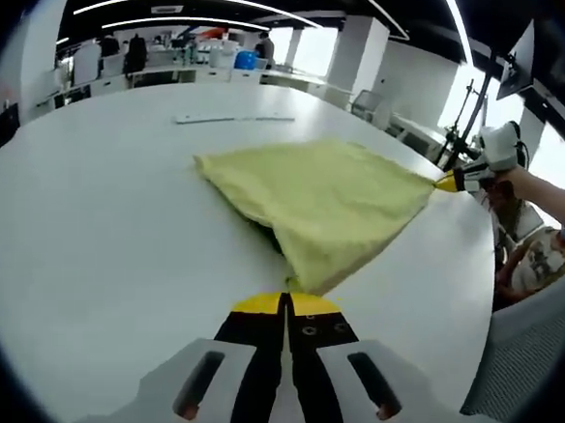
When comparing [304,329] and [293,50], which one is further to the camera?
[293,50]

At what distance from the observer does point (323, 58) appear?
4.182 meters

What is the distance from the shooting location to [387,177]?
1.057 ft

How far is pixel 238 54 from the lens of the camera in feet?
6.336

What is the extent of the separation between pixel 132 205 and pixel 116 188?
0.138 feet

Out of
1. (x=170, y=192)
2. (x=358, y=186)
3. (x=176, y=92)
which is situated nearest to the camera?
(x=170, y=192)

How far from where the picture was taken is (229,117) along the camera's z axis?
39.8cm

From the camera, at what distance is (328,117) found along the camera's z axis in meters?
0.606

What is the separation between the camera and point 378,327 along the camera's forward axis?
0.127 meters

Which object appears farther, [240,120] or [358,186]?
[240,120]

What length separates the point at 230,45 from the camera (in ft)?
5.688

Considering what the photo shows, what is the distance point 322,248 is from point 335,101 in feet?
11.780

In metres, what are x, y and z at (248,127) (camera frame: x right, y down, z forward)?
(-0.067, -0.162, 0.372)

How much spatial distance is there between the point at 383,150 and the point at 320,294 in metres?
0.476

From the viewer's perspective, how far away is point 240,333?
7.3 cm

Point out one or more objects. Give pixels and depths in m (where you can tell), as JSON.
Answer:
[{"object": "white table", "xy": [102, 256]}, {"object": "yellow garment", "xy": [338, 204], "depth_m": 0.228}]

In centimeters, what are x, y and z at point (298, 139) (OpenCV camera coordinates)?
(3.1, -13.8, 37.6)

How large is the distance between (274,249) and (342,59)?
481.6 centimetres
